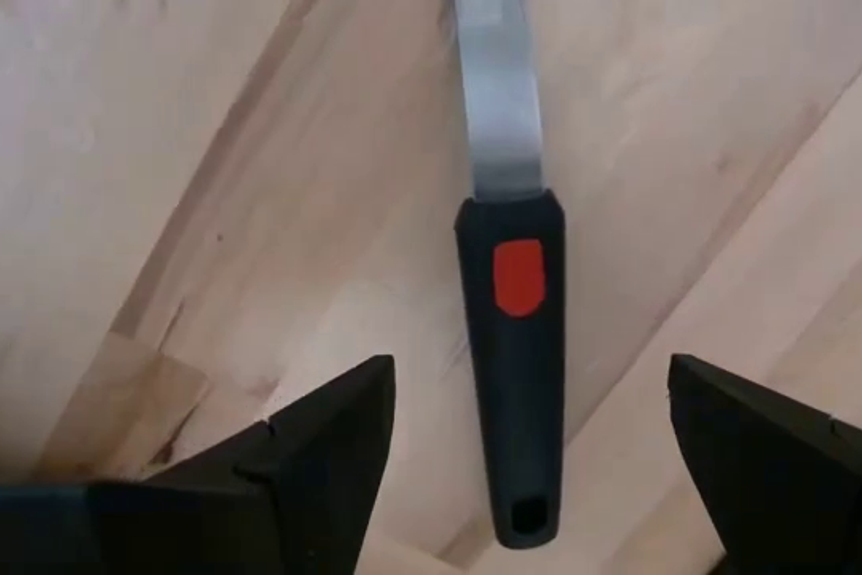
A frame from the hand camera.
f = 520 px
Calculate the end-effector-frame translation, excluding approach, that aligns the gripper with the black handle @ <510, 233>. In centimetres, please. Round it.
1 cm left and 3 cm up.
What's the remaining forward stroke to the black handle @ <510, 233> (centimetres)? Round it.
2 cm.
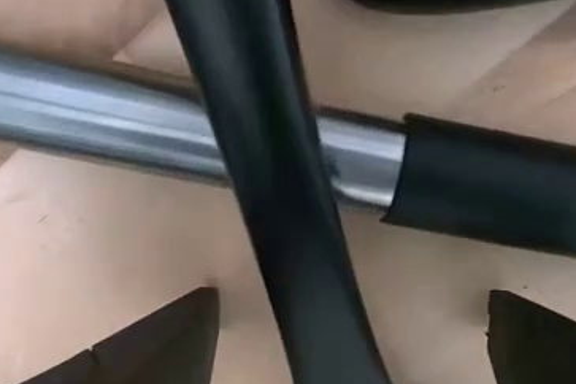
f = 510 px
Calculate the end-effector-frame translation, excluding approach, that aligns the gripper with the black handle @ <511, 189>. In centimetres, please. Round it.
2 cm right and 3 cm up.
